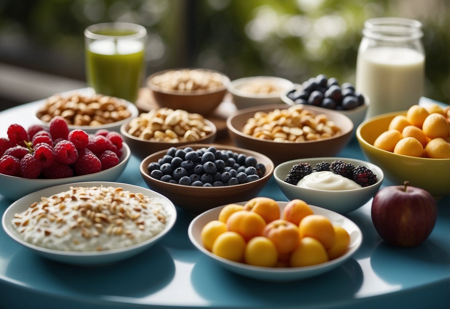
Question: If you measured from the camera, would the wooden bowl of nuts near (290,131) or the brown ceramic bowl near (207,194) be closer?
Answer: the brown ceramic bowl

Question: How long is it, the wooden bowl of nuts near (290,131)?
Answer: about 0.172 m

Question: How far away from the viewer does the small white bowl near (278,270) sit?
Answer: about 0.795 m

